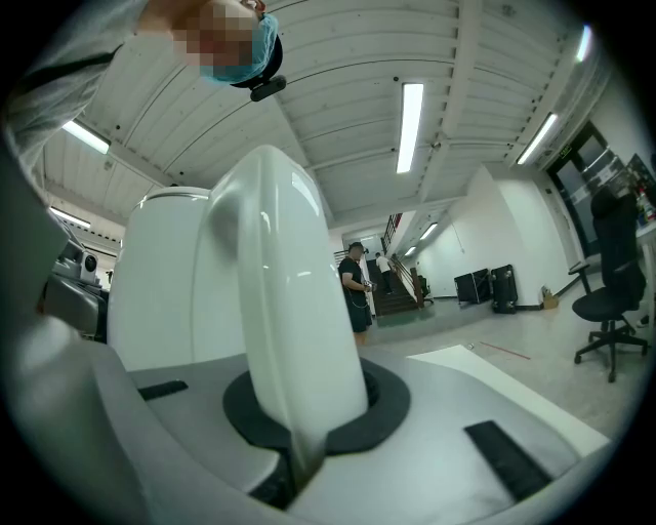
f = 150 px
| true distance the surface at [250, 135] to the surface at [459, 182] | 3.56 m |
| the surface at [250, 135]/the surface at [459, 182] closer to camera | the surface at [250, 135] |
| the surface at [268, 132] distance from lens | 1.35 m |
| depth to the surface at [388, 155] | 1.84 m |
